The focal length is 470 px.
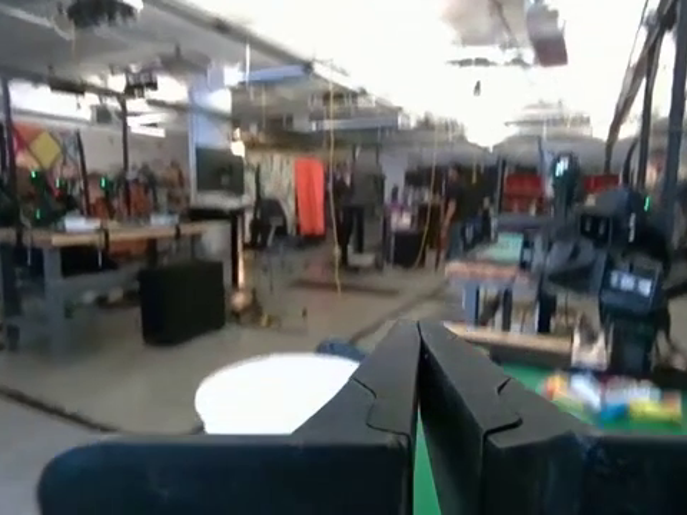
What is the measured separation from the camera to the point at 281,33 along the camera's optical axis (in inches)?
174.47

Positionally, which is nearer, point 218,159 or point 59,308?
point 59,308

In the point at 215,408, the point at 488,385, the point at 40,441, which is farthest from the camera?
the point at 40,441

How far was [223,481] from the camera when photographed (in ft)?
0.12

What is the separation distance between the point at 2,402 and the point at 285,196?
3.14m

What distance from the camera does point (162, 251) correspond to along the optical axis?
4.24 metres

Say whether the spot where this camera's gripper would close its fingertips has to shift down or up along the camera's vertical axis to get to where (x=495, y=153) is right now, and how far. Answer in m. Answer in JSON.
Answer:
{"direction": "up", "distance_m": 1.098}

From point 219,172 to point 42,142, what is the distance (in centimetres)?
143.3

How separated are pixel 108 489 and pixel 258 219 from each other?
5078mm

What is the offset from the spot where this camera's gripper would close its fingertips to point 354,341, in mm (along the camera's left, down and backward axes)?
(-72, 637, -3531)

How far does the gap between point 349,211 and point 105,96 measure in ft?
8.77

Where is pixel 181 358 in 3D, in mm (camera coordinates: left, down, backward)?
(1115, 698, -3278)

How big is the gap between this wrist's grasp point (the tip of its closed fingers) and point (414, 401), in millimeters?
42

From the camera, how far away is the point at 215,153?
13.964 feet

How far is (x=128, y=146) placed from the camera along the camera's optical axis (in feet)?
15.57

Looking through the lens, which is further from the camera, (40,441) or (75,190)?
(75,190)

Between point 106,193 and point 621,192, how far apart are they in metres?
4.06

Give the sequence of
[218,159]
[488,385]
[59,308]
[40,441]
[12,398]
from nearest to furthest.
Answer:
[488,385], [40,441], [12,398], [59,308], [218,159]

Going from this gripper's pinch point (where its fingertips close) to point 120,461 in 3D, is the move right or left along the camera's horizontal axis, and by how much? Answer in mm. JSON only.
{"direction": "left", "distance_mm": 35}

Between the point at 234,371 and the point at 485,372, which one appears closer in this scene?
the point at 485,372

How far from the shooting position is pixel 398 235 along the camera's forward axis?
5.32 m

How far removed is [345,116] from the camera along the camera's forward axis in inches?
209.55

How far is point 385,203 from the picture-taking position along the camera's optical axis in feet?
17.54

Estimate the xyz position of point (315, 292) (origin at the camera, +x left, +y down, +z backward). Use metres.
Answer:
(0.298, 0.388, -5.166)

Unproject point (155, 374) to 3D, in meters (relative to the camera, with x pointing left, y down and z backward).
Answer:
(1.184, 0.739, -3.009)

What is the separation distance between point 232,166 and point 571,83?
332.3 centimetres

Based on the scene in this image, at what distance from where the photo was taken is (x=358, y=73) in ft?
16.76
